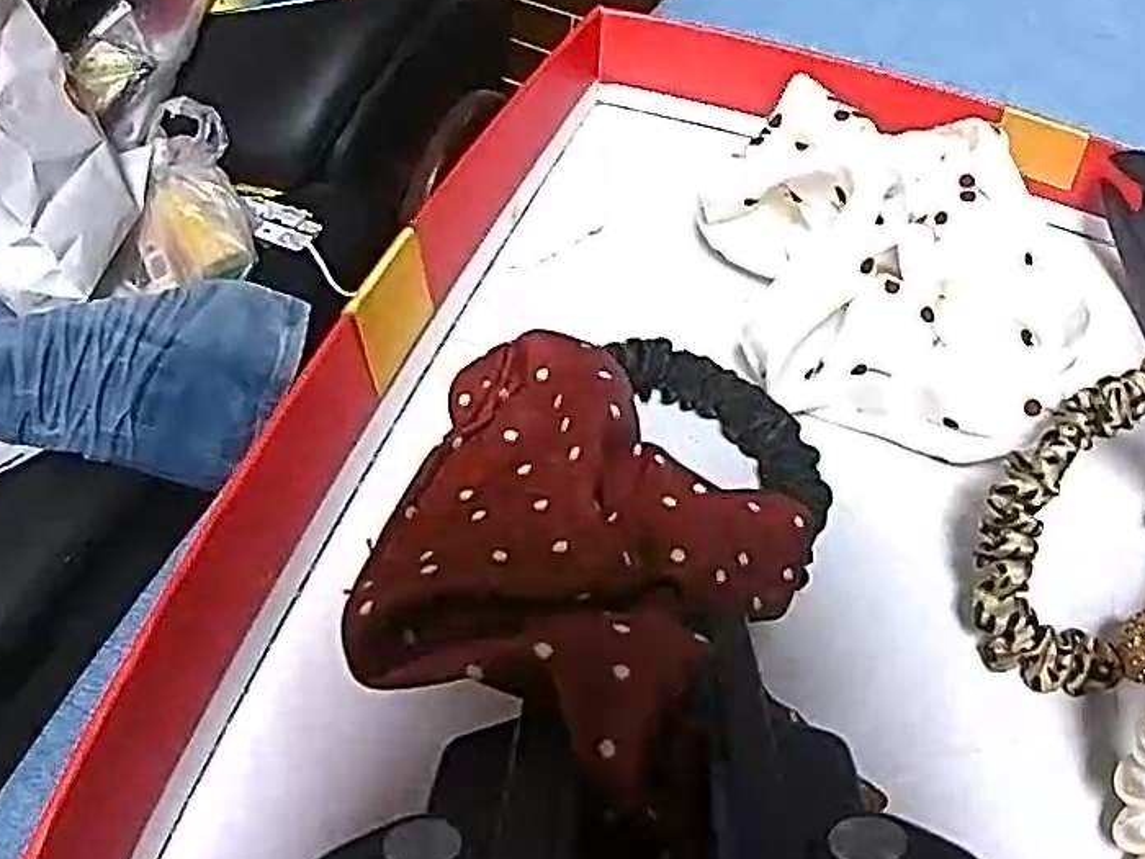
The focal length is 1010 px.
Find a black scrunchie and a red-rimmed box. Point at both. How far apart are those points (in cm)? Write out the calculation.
Black scrunchie: at (697, 383), depth: about 19.1 cm
Red-rimmed box: at (251, 532), depth: about 14.3 cm
Offset across the image: about 7.3 cm
Depth offset = 19.1 - 14.3 = 4.8 cm
Total distance = sqrt(offset across the image^2 + depth offset^2) = sqrt(7.3^2 + 4.8^2) = 8.7 cm
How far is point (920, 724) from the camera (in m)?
0.15
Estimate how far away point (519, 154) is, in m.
0.23
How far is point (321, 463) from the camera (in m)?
0.16
